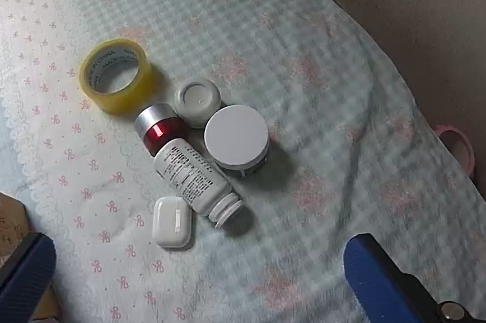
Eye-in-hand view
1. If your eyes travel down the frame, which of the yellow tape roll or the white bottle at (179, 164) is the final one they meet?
the white bottle
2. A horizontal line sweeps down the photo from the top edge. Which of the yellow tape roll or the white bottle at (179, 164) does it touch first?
the yellow tape roll
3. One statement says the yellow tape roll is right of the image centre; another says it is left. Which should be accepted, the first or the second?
the second
